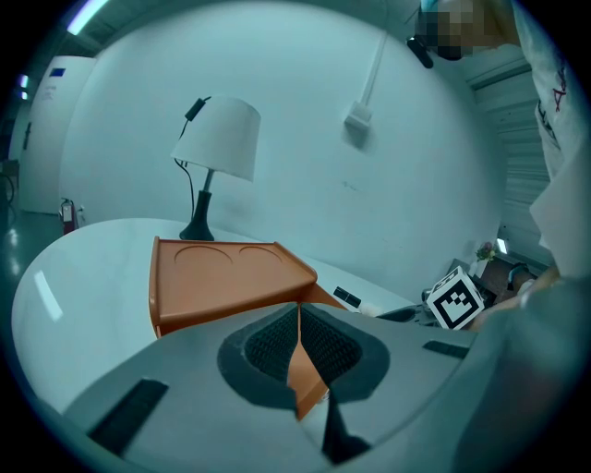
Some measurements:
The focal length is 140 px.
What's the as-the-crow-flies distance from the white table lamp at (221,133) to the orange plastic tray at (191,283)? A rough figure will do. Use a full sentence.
Going straight from the white table lamp at (221,133) to the orange plastic tray at (191,283) covers 27 centimetres.
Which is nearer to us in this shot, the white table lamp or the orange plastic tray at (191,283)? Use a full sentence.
Out of the white table lamp and the orange plastic tray at (191,283), closest to the camera is the orange plastic tray.
